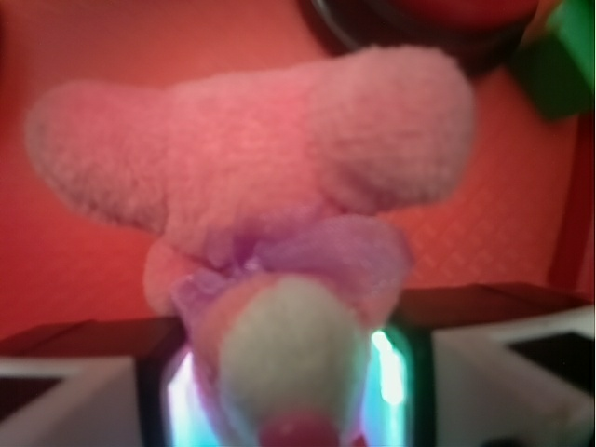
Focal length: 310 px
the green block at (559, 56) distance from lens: 9.4cm
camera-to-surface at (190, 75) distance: 11.2cm
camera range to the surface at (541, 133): 11.7cm
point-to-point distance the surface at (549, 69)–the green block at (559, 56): 0.7cm
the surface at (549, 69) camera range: 10.0cm
